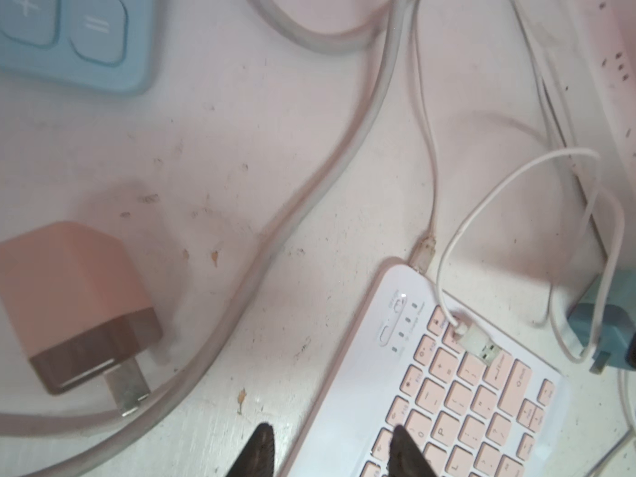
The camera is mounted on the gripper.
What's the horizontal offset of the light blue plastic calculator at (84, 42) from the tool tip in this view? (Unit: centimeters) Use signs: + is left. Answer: 8.9
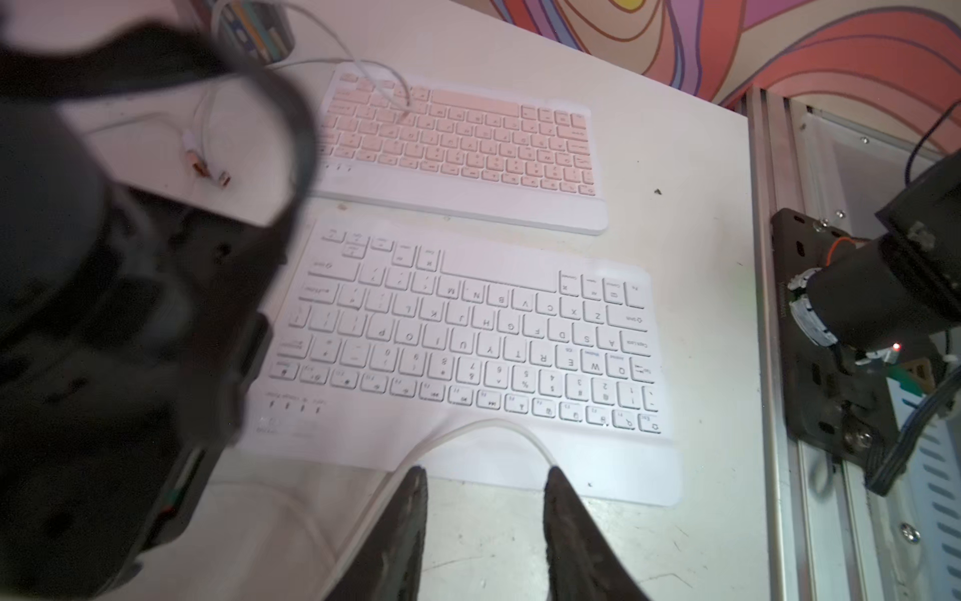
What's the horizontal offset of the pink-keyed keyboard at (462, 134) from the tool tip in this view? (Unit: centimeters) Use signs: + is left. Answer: 1.8
